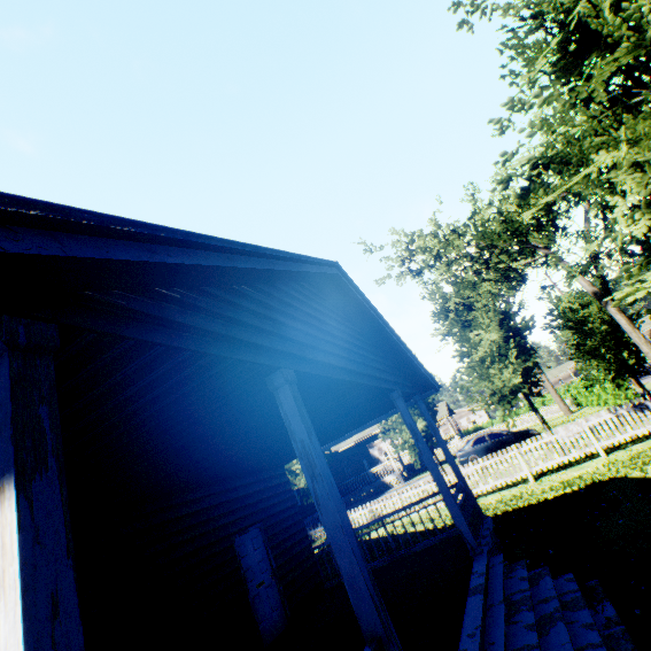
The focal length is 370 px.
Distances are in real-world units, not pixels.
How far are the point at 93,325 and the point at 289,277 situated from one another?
336 centimetres

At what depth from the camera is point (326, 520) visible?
3460 mm

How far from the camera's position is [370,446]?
161ft

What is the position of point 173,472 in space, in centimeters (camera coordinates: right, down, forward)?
(-250, 241, 620)

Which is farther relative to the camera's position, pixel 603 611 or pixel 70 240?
pixel 603 611

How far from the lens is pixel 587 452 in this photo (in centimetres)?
1413

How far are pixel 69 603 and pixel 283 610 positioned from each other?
9.62 m

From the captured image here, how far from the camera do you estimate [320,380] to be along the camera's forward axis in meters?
5.04

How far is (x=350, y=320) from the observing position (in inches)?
319

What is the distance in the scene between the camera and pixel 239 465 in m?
8.38

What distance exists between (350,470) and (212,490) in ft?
88.9

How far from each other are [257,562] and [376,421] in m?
4.82

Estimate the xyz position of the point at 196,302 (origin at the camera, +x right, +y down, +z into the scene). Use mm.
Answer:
(-1129, -205, 3233)

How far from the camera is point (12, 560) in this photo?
1.39 metres

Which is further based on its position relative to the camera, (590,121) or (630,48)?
(590,121)

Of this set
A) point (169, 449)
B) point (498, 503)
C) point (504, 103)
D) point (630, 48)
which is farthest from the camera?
point (498, 503)

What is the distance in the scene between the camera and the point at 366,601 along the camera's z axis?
10.4 ft

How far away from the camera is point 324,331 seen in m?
6.03

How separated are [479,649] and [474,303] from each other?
1428cm

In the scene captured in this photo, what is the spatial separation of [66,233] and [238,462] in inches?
281

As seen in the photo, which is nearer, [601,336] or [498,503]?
[498,503]

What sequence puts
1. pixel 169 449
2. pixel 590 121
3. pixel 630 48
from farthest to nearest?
pixel 169 449 → pixel 590 121 → pixel 630 48

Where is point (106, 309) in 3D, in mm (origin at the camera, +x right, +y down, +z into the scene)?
(-1372, -103, 2314)
